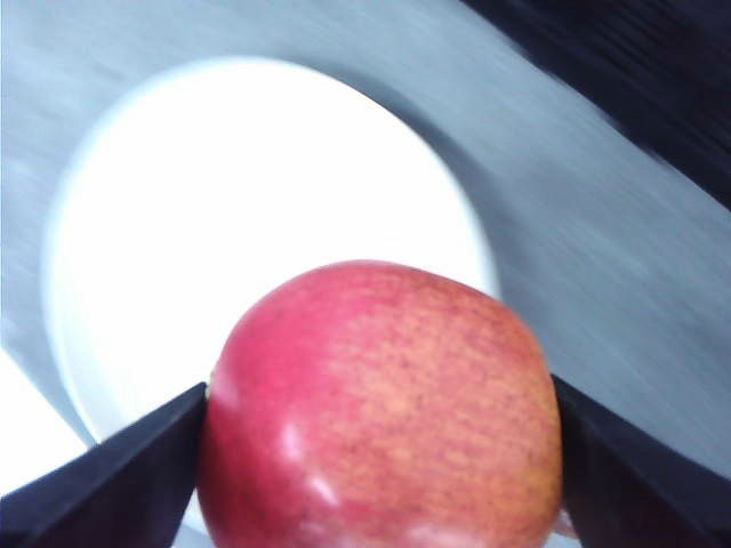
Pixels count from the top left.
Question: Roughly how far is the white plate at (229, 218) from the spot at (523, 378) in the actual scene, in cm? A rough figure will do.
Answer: ~18 cm

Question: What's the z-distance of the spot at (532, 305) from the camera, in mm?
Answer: ~220 mm

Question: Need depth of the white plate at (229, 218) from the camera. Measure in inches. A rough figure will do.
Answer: ~9 in

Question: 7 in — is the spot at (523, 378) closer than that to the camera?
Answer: yes

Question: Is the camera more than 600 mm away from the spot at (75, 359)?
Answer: no

